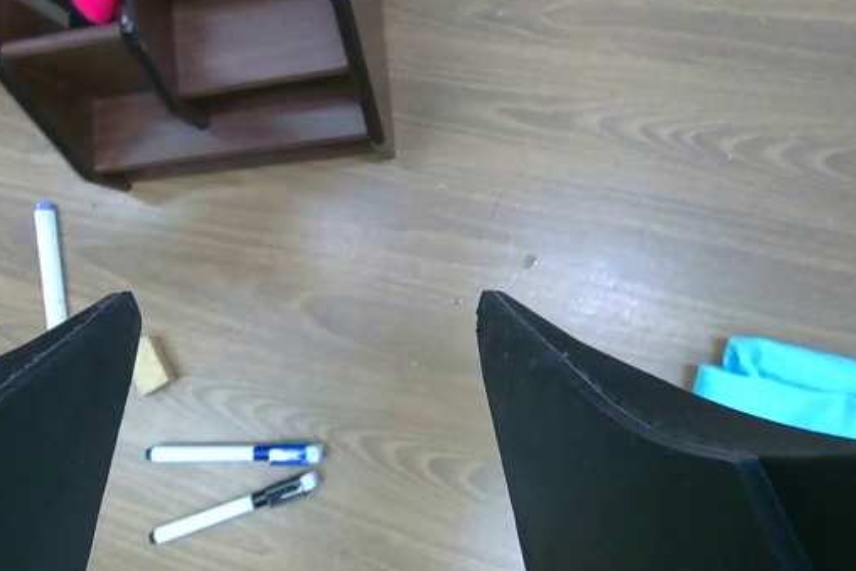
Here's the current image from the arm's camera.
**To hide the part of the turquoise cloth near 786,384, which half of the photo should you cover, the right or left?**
right

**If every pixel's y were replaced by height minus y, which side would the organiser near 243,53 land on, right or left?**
left

